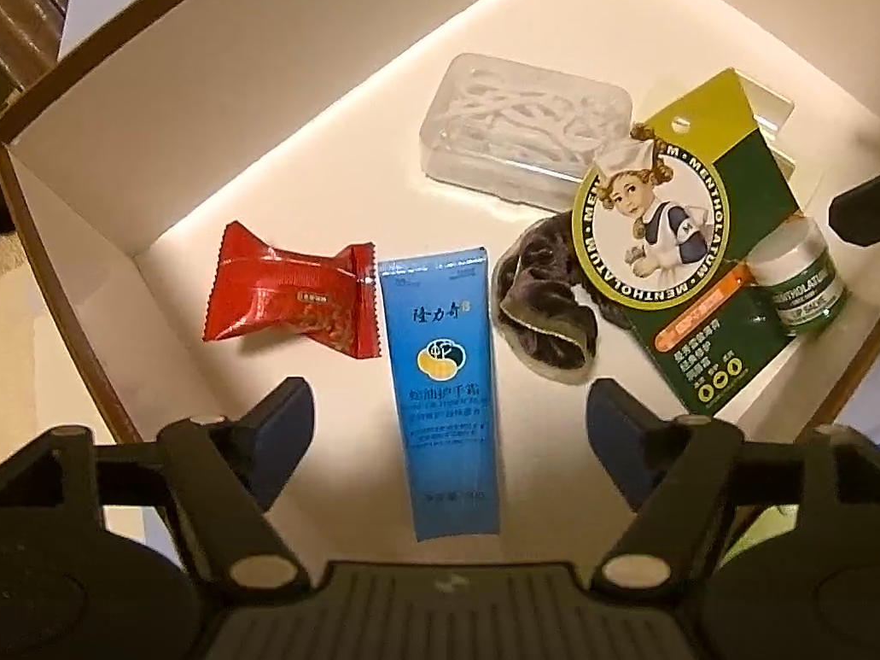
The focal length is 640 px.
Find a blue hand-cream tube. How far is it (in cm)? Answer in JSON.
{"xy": [440, 384], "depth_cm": 22.9}
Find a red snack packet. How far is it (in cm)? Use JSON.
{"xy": [284, 294], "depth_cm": 23.3}
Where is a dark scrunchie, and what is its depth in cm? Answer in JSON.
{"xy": [547, 302], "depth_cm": 22.6}
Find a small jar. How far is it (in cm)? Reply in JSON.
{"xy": [800, 277], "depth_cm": 20.4}
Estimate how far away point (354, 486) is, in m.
0.23
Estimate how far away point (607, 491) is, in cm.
21.5
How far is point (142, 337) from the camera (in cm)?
20.4
